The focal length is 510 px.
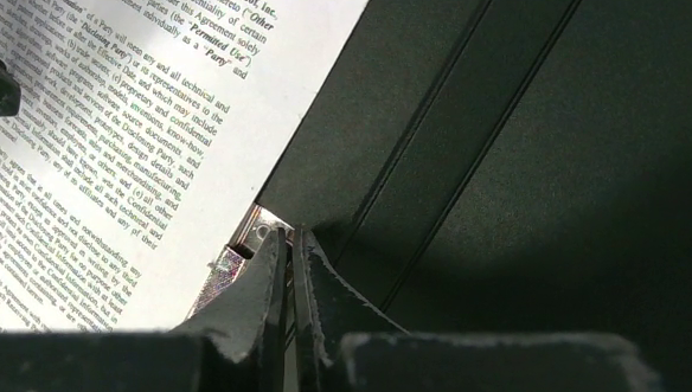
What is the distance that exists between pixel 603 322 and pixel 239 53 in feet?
0.430

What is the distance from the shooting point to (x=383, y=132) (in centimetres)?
15.3

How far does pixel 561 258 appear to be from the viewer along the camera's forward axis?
0.465ft

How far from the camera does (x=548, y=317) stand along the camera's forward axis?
143 millimetres

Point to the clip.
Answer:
(229,264)

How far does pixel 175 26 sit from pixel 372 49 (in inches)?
2.79

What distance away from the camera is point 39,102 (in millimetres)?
193

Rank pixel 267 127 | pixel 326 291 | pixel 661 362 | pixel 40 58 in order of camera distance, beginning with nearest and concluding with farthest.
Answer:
pixel 326 291 → pixel 661 362 → pixel 267 127 → pixel 40 58

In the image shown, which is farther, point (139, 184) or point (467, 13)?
point (139, 184)

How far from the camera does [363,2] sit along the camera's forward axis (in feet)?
0.499

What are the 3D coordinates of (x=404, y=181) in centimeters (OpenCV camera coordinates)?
(1.7, -0.4, 15.2)

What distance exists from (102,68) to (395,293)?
0.133m

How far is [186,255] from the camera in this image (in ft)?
0.577

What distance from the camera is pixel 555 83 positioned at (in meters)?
0.139

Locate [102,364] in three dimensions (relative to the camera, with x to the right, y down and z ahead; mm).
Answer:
(-15, 11, 31)

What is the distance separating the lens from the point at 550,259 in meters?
0.143

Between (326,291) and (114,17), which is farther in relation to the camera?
(114,17)

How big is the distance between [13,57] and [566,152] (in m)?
0.206
